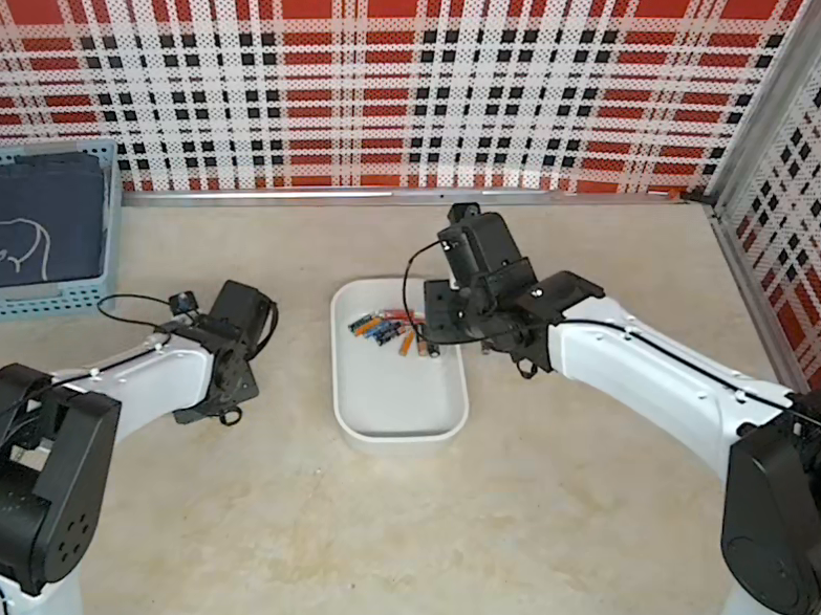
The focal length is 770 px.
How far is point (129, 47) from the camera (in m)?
1.073
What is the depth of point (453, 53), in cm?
109.6
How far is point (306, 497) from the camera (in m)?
0.920
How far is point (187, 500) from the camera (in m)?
0.915
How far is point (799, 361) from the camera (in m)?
1.093
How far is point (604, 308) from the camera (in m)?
0.626
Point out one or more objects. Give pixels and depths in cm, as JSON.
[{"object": "folded navy blue cloth", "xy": [34, 221], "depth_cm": 109.5}]
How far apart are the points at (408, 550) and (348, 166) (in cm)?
63.3
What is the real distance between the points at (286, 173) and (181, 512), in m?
0.589
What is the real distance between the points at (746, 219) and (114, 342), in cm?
99.5
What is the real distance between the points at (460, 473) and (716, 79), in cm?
68.5
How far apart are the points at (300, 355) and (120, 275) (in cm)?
31.1
